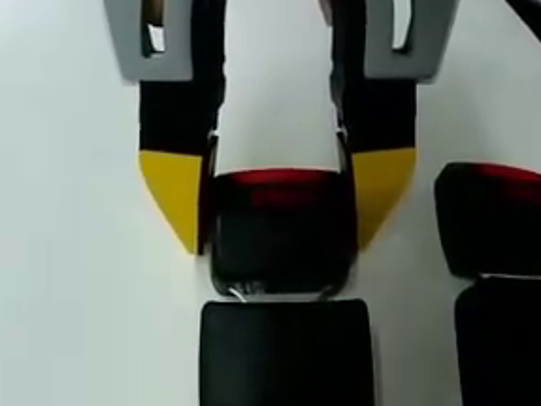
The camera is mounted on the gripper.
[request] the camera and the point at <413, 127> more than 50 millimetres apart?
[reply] yes
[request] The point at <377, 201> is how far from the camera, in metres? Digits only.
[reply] 0.131
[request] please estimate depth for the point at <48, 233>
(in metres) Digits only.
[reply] 0.161
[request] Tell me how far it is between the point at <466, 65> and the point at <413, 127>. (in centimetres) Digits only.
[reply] 15.5
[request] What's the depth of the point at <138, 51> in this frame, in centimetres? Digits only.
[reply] 10.8
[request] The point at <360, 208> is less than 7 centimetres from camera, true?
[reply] no
